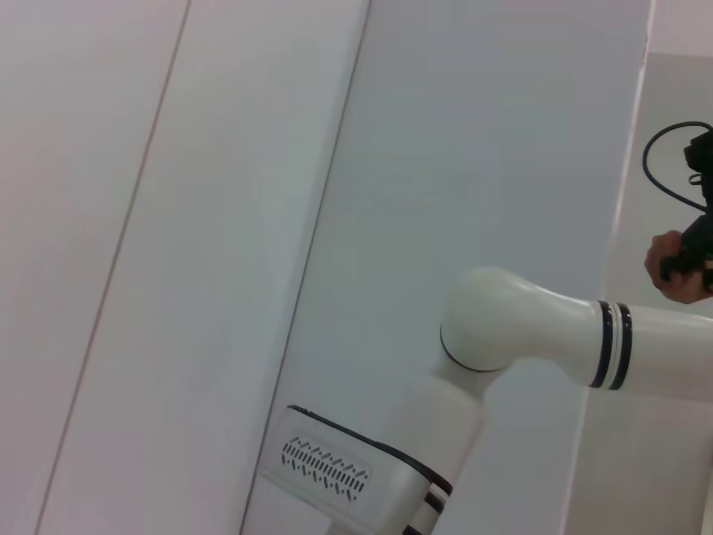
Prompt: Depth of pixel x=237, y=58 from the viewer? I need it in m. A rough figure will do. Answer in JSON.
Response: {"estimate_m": 0.73}

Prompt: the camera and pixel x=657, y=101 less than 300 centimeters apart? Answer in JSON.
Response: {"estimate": true}

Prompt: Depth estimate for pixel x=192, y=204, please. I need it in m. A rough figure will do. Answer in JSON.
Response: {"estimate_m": 0.70}

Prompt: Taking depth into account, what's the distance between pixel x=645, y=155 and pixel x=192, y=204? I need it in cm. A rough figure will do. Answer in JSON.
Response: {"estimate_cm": 151}

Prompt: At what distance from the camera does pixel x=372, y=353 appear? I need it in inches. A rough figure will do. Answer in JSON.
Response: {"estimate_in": 36}

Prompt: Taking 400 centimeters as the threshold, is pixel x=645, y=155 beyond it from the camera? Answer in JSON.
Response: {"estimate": false}

